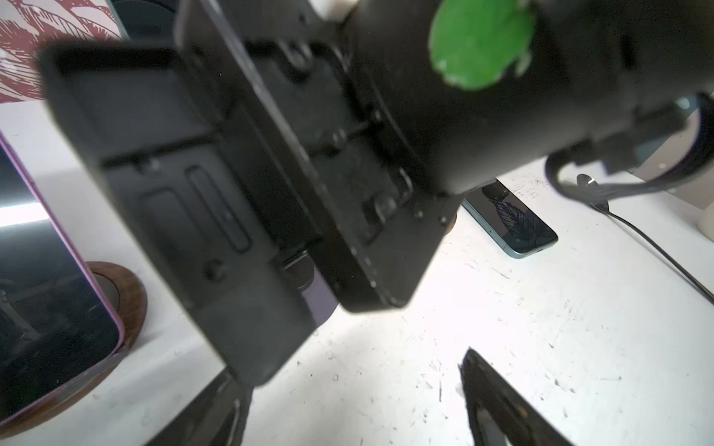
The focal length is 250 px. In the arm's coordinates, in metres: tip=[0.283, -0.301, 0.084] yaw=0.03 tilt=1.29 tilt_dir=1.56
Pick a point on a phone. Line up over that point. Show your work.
Phone: at (514, 226)
Going straight down, the gripper lands at: (355, 359)
Error right in the picture ≈ 0.183 m
Error up in the picture ≈ 0.156 m
Picture right, in the arm's axes = (cos(yaw), sin(yaw)) = (cos(0.03), sin(0.03)) = (1.000, 0.030)
Picture up, in the arm's axes = (-sin(yaw), cos(yaw)) = (-0.030, 1.000)
Move = error right · picture right + error up · picture up = 0.183 · (1.000, 0.030) + 0.156 · (-0.030, 1.000) = (0.178, 0.161) m
Goal = tip + move = (0.283, -0.301) + (0.178, 0.161) = (0.461, -0.140) m
Distance to move = √(0.178² + 0.161²) = 0.240 m
Lined up before moving (within 0.02 m)? 0.240 ≥ 0.02, so no
